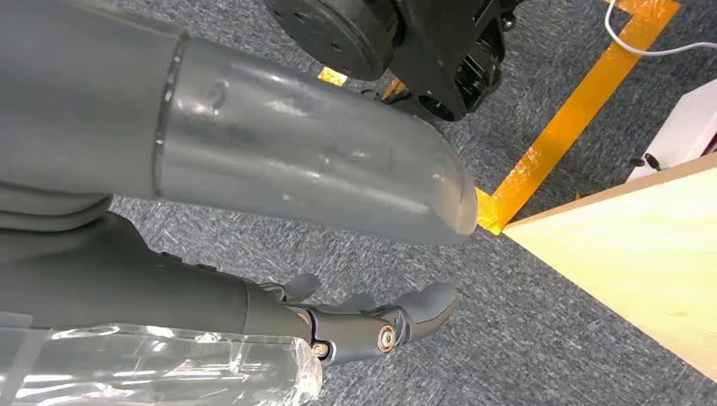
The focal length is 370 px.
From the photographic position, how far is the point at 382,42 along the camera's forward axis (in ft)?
0.882

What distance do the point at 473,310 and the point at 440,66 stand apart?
0.570 m

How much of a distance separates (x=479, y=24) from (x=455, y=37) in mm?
35

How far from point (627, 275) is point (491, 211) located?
33.4 cm

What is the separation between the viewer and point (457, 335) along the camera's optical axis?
0.750 metres

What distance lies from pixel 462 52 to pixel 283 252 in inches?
24.79

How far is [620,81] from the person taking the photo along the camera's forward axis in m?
0.759

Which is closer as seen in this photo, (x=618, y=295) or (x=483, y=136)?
(x=618, y=295)

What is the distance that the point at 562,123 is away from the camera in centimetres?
76.6

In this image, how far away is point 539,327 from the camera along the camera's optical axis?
723 mm

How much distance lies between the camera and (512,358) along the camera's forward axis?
725 millimetres

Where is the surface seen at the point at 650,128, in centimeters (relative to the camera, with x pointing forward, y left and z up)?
(74.1, -60.3, 16.4)

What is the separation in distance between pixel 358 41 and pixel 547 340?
706mm

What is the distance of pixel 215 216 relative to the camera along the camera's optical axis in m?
0.889

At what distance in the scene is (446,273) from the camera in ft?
2.521

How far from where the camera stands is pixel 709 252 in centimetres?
27.2

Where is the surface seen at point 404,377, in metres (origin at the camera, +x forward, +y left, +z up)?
(0.761, -0.099, -0.356)

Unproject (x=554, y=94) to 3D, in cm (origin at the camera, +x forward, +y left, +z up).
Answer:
(77.6, -42.3, 24.4)

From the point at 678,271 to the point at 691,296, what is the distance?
0.201ft

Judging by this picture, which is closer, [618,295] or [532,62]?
[618,295]
